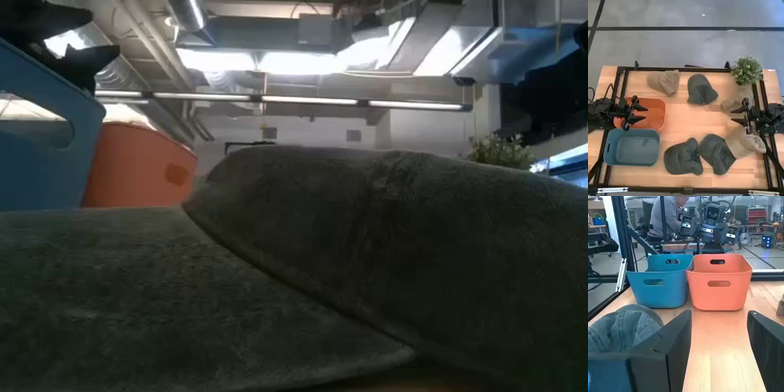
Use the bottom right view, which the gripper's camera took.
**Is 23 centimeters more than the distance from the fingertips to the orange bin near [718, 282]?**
Nope

